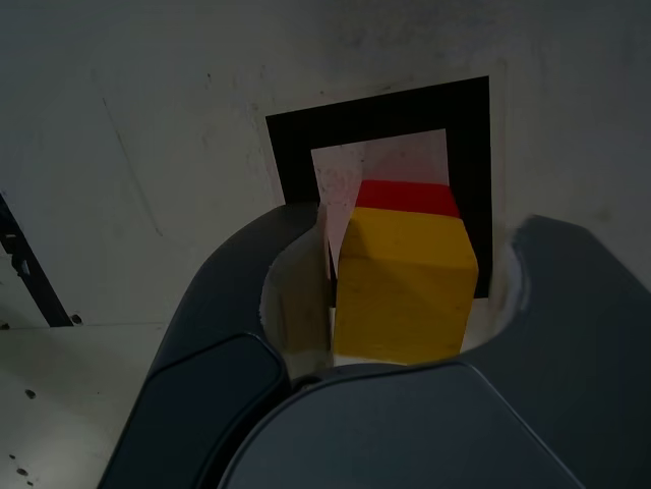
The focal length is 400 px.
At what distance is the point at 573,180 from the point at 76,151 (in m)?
0.245

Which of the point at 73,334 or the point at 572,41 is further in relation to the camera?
the point at 73,334

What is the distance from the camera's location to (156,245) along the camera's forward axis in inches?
8.91

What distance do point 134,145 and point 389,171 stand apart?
12.9cm

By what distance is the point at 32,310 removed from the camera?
0.268 meters

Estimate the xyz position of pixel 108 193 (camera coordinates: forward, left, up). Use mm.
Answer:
(217, 118, 29)

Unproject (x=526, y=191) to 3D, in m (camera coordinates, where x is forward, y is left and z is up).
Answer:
(0.179, -0.092, 0.024)

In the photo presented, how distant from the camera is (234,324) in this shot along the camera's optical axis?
0.076 meters

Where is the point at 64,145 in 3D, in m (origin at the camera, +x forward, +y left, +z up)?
(0.209, 0.137, 0.053)

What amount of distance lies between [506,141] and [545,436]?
0.147 metres

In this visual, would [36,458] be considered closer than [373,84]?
No

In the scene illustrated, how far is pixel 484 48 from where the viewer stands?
0.157 meters

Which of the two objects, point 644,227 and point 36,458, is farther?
point 36,458

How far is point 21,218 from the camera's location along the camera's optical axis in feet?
0.774

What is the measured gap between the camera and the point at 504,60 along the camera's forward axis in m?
0.158

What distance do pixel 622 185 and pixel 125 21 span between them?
23.1 cm

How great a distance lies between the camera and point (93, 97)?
19.5 centimetres

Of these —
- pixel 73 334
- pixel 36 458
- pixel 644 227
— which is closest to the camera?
pixel 644 227

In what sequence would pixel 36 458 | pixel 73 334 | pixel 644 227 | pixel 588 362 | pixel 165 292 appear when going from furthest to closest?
pixel 36 458 > pixel 73 334 > pixel 165 292 > pixel 644 227 > pixel 588 362

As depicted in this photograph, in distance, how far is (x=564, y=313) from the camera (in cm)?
6.8

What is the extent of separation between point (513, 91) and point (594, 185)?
0.185 feet

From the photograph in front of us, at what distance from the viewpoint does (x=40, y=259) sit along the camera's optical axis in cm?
24.7

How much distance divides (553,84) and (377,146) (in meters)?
0.074
